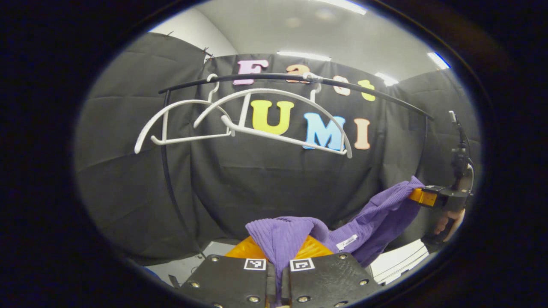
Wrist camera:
Operator: Can you tell me which is farther away, the black metal rail at <239, 77> or the spot at pixel <266, 146>?
Robot: the spot at pixel <266, 146>
Operator: What is the distance between the spot at pixel <162, 179> and the black metal rail at <239, 77>, measured point to point in inches?
Robot: 36.0 in
Operator: Depth of the spot at pixel <194, 114> minus depth of the spot at pixel <162, 179> in inches?
Robot: 9.8 in
Operator: From the camera, how far is the spot at pixel <186, 77> in inches?
Robot: 32.6 in
Operator: Is distance camera to the spot at pixel <323, 143> smaller than 30 in?
Robot: no
Operator: Could you estimate how far the spot at pixel <232, 72> is from the camera in inches?
Robot: 40.0 in
Operator: Depth estimate for the spot at pixel <236, 235>, please. In inches, please.
Robot: 39.9 in
